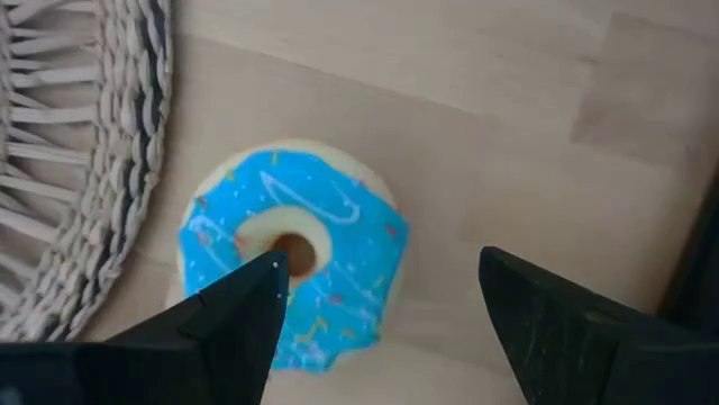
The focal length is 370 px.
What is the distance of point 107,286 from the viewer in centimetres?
14.8

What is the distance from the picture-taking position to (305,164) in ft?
0.379

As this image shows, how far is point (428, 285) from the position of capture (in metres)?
0.137

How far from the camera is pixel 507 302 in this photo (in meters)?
0.090

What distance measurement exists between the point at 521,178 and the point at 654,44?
61 millimetres

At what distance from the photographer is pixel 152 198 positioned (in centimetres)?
14.6

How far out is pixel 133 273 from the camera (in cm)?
15.0

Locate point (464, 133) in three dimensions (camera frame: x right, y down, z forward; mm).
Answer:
(37, -25, 131)

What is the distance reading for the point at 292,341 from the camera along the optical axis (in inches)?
4.70

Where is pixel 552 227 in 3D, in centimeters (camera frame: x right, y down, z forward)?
(6.8, 0.9, 13.0)

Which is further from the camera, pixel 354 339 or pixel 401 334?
pixel 401 334

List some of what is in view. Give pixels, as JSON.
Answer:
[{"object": "blue-iced donut", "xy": [294, 268]}]

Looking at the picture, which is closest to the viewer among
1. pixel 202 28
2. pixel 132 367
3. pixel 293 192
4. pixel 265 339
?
pixel 132 367

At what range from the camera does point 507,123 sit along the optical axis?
12.9cm

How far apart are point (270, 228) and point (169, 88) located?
68mm

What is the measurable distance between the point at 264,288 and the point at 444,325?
84 mm

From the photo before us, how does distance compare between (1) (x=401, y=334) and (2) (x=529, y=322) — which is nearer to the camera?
(2) (x=529, y=322)
